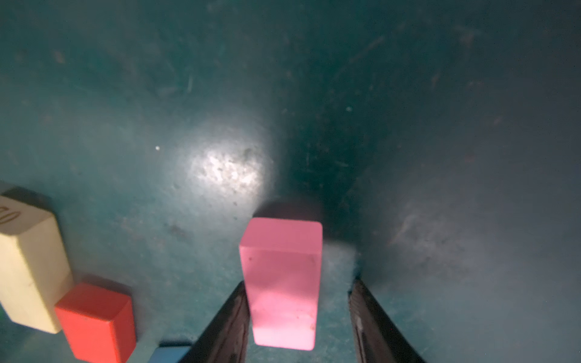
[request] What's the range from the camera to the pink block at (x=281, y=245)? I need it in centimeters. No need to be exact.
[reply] That's 7cm.
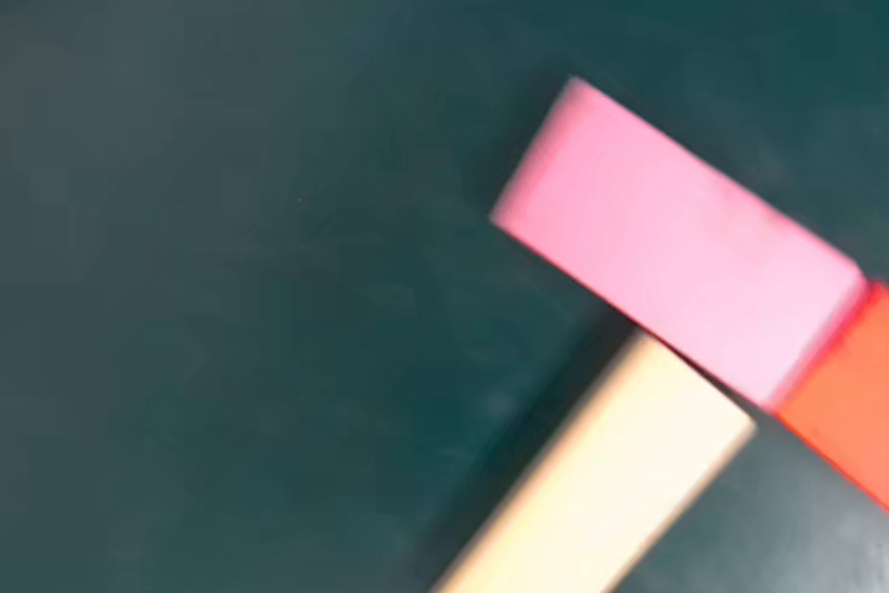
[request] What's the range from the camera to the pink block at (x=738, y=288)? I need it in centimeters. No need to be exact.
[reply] That's 14cm.
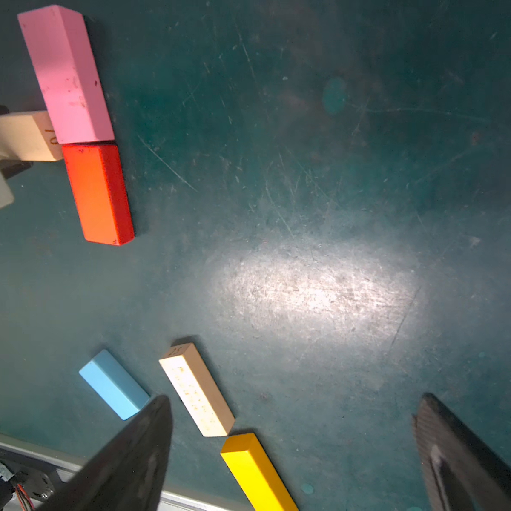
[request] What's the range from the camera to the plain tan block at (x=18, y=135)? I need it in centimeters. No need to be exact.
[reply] That's 17cm.
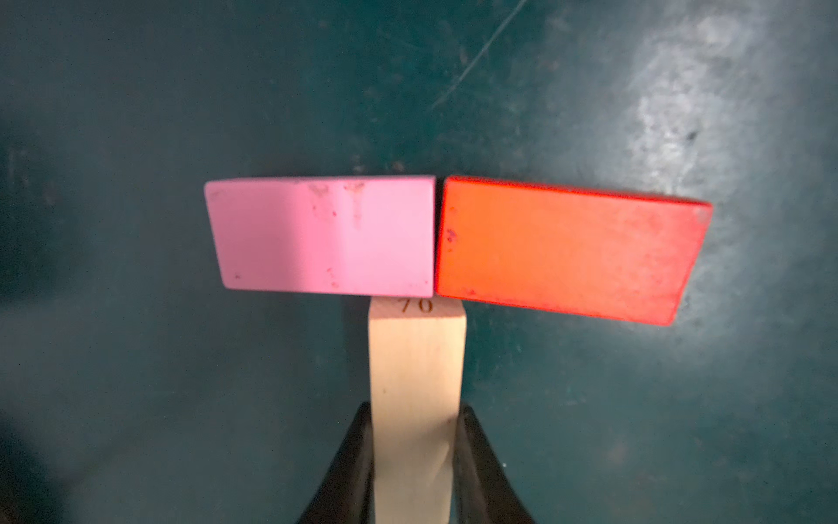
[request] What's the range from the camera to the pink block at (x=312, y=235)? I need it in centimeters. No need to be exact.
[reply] That's 7cm.
